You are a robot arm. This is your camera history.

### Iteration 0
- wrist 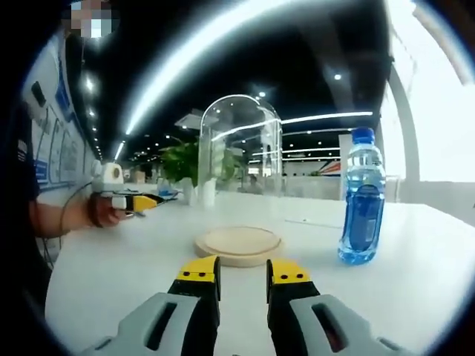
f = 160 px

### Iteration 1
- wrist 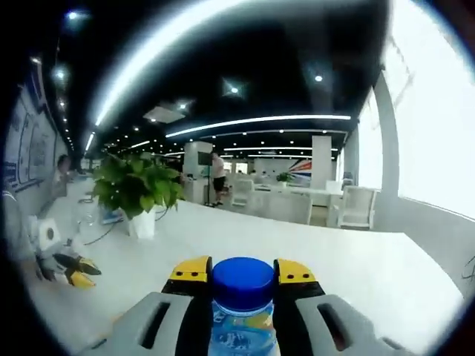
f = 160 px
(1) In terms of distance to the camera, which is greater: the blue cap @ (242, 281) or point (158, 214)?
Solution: Point (158, 214) is farther.
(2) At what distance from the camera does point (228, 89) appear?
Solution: Somewhere near 279.3 centimetres.
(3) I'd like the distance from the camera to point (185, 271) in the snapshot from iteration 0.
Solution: It's 7.7 centimetres away.
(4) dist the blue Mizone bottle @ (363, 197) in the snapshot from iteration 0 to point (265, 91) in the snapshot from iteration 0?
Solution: 337.1 centimetres
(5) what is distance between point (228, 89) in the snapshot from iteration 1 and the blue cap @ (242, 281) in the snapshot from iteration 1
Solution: I'd say 337.1 centimetres.
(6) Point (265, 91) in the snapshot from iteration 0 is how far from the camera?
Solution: About 290.2 centimetres from the camera.
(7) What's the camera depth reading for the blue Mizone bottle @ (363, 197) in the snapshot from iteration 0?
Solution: The blue Mizone bottle @ (363, 197) in the snapshot from iteration 0 sits about 17.0 centimetres away.
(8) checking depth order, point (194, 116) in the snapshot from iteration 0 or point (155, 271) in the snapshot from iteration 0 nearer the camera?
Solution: point (155, 271) in the snapshot from iteration 0
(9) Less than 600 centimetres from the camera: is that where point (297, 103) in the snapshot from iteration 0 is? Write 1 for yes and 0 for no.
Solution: 1
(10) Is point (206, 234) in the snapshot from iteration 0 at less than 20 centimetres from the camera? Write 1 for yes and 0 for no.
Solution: 0
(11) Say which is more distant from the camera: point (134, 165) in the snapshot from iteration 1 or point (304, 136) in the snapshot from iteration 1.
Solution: I'd go with point (304, 136) in the snapshot from iteration 1.
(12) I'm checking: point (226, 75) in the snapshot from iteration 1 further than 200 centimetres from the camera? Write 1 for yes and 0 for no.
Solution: 1
